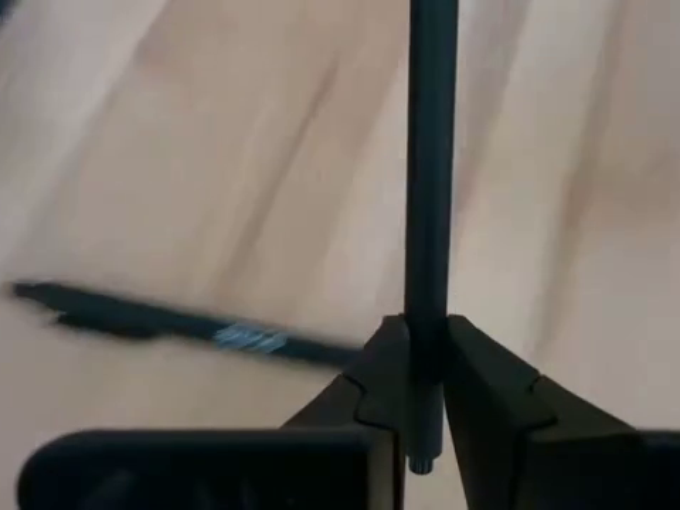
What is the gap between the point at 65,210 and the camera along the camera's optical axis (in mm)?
162

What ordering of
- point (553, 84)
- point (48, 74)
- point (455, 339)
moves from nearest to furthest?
1. point (455, 339)
2. point (48, 74)
3. point (553, 84)

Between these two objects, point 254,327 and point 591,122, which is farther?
point 591,122

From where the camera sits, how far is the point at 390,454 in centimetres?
5.0

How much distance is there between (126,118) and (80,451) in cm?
16.1

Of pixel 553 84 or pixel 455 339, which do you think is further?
pixel 553 84

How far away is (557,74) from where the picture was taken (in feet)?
0.648

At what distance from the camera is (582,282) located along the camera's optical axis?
0.571 ft

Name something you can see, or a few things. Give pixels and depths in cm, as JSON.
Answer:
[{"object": "black pen", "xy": [428, 169], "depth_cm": 9.6}]

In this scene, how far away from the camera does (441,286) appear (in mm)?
101

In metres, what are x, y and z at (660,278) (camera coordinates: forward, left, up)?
(0.178, -0.134, -0.010)

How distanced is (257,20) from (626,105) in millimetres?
168

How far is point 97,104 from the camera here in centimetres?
17.3

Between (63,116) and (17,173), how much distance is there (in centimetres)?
2.5

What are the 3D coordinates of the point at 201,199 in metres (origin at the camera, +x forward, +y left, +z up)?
(0.168, 0.049, 0.020)

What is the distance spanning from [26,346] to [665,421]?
8.92 inches

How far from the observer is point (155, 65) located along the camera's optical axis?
17.9 centimetres

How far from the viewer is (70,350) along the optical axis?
15.1cm
